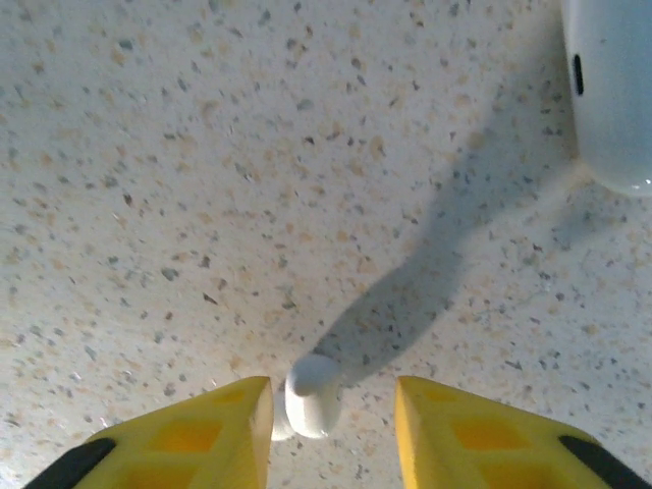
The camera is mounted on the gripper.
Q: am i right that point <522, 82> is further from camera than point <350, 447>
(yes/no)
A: No.
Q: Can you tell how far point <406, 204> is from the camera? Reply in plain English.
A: From the lens, point <406, 204> is about 10.0 centimeters away.
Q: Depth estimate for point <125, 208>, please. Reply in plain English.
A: Point <125, 208> sits 9.9 centimeters from the camera.
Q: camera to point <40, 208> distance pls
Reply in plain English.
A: Point <40, 208> has a depth from the camera of 9.8 centimeters.
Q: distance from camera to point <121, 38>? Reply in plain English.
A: By my estimate, point <121, 38> is 8.9 centimeters from the camera.
